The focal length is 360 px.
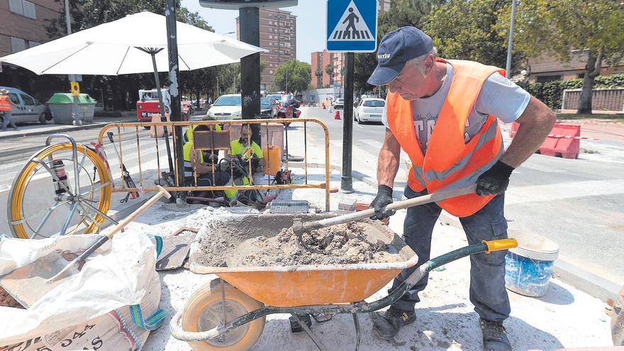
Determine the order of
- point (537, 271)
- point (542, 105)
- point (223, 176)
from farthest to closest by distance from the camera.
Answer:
point (223, 176), point (537, 271), point (542, 105)

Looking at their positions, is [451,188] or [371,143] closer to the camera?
[451,188]

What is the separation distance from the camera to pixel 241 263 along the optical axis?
2.24 m

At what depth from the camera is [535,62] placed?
1400 inches

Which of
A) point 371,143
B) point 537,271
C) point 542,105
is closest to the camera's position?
point 542,105

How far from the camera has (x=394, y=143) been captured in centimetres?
262

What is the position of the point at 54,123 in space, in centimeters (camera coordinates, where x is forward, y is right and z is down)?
(1952, -1415, -288)

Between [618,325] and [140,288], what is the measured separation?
2717 millimetres

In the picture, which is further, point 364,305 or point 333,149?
point 333,149

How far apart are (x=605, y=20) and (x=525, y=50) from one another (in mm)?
4293

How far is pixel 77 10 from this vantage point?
24672mm

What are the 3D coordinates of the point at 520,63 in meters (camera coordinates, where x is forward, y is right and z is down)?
(34.75, 20.34, -10.95)

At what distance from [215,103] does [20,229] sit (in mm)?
12850

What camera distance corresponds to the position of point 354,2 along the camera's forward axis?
195 inches

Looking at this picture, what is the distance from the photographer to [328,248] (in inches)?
92.4

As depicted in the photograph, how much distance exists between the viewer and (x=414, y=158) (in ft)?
7.73

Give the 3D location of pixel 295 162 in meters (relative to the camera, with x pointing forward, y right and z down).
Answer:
(8.05, -0.38, -0.29)

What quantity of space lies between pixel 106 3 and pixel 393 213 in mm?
28563

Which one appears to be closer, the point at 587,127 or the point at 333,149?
the point at 333,149

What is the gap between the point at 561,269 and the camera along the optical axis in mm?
3332

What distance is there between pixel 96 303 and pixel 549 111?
9.19 feet

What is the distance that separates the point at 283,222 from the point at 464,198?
1268mm

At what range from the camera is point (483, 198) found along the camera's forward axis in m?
2.23
